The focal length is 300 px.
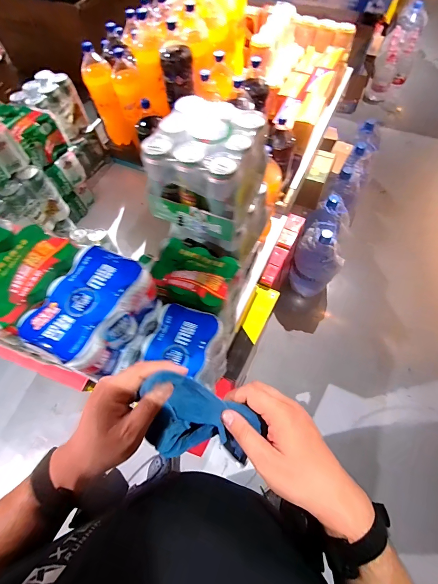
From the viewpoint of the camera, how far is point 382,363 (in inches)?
64.78

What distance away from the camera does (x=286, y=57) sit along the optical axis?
1.368m

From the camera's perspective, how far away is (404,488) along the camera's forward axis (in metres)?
1.467

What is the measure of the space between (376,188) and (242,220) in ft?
6.540

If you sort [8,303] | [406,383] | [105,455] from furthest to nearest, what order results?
[406,383] → [8,303] → [105,455]

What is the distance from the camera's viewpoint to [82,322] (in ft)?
1.474

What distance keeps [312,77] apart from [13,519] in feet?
5.273

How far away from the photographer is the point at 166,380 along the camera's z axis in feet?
1.067

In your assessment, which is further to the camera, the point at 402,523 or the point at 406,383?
the point at 406,383

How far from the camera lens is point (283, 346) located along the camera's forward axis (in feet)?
5.835

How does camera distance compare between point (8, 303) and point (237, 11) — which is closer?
point (8, 303)

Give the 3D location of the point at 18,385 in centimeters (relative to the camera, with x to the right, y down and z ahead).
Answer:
(-118.8, 55.6, 173.5)

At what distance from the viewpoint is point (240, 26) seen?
1141mm

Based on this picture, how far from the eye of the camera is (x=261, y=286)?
132.8 centimetres

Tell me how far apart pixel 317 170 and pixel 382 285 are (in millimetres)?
894

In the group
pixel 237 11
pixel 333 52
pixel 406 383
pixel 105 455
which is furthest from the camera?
pixel 406 383

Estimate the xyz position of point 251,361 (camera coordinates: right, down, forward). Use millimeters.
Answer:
(190, 412, 1744)

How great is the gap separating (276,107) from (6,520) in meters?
1.482

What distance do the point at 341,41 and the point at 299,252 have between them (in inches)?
39.60

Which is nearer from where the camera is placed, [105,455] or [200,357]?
[105,455]

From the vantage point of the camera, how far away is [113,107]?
1.185 meters

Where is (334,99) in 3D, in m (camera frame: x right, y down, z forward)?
(0.564, -0.938, 1.450)

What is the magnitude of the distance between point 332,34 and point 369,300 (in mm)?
1474
